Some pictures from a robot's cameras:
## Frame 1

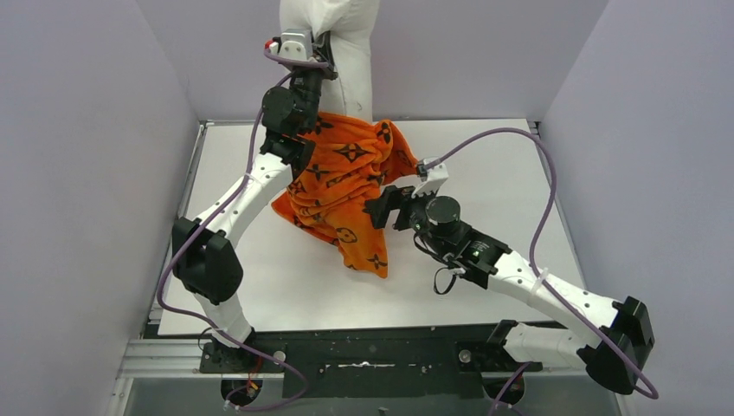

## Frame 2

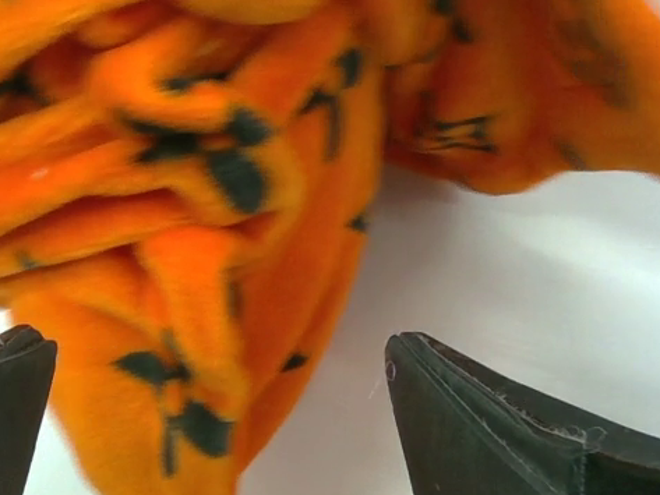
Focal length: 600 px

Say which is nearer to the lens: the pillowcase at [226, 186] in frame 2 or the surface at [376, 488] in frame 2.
The pillowcase at [226, 186] in frame 2.
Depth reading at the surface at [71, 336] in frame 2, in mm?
Roughly 185mm.
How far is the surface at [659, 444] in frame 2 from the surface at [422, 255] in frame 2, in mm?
Roughly 341mm.
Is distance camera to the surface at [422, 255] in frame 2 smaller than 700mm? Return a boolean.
True
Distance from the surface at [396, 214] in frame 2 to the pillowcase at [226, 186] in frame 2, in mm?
Roughly 298mm.
